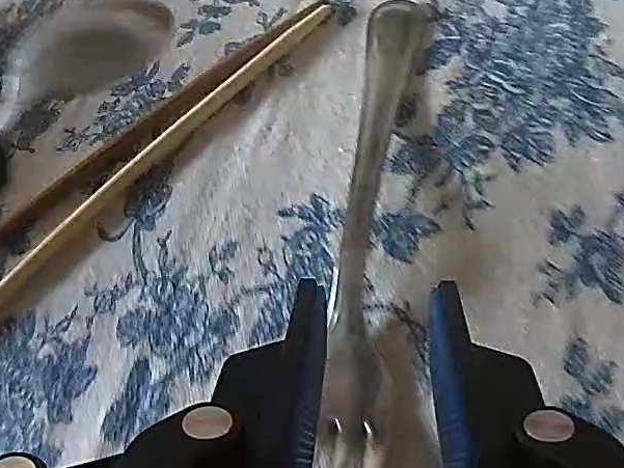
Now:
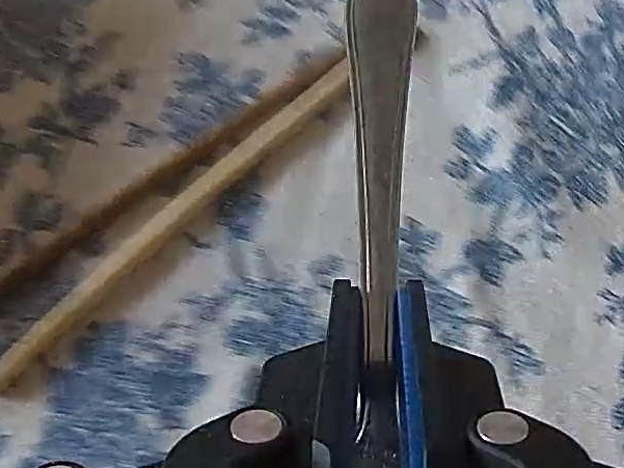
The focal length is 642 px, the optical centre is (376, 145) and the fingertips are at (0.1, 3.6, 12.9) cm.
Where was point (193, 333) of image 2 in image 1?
[90, 325]
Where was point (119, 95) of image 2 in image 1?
[61, 106]
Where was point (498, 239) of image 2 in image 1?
[415, 211]
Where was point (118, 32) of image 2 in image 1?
[72, 50]
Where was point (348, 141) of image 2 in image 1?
[260, 123]
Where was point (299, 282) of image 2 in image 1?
[194, 270]
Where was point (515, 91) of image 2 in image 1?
[447, 53]
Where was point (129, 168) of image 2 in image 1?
[57, 171]
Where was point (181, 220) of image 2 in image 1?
[90, 214]
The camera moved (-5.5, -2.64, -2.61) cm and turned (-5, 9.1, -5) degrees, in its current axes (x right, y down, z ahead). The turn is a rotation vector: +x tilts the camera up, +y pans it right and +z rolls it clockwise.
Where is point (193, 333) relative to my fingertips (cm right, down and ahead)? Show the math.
Same point in image 1: (90, 325)
Lens distortion: too large to triangulate
Depth by eye ≈ 17.6 cm
Right of the camera ≈ -5.3 cm
Down from the camera ≈ 5.5 cm
Offset = (right, down, depth) − fingertips = (-5.3, 5.5, 17.6) − (0.1, 3.6, 12.9) = (-5.4, 1.9, 4.7) cm
Would the fingertips close on that exact spot? no
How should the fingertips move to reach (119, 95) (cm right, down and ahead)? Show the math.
Same point in image 1: (61, 106)
Lens distortion: too large to triangulate
Depth by eye ≈ 22.4 cm
Right of the camera ≈ -9.5 cm
Down from the camera ≈ -1.8 cm
Offset = (right, down, depth) − fingertips = (-9.5, -1.8, 22.4) − (0.1, 3.6, 12.9) = (-9.6, -5.4, 9.5) cm
Would the fingertips close on that exact spot? no
